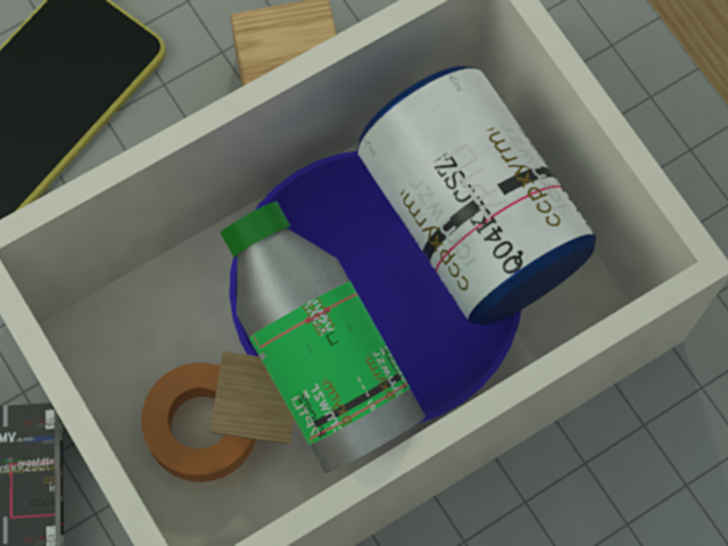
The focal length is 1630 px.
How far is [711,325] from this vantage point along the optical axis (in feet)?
2.872

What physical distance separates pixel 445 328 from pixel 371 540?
119 millimetres

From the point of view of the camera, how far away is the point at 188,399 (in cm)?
85.4

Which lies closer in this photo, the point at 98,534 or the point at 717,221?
the point at 98,534

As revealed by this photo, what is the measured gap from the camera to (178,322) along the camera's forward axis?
868 millimetres

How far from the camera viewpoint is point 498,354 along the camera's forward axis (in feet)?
2.689

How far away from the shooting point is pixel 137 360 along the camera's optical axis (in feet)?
2.825

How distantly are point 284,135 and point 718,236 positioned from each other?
0.247 meters

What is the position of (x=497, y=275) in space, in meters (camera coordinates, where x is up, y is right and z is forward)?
(-0.001, 0.062, 0.760)

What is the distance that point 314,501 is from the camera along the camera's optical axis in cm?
72.1

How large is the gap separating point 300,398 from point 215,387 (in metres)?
0.118

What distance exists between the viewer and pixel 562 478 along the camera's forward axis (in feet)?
2.781

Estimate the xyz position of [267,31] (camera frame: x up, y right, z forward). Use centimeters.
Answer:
(12.9, -5.1, 86.8)

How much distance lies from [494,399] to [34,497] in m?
0.241

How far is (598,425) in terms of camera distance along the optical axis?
0.857 m

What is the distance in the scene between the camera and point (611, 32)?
3.052 feet

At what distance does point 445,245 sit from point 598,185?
3.95 inches

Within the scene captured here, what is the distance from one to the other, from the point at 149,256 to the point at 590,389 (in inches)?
9.61

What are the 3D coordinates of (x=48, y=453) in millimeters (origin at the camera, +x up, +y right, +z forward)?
(-90, -158, 820)

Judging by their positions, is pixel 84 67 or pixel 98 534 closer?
pixel 98 534
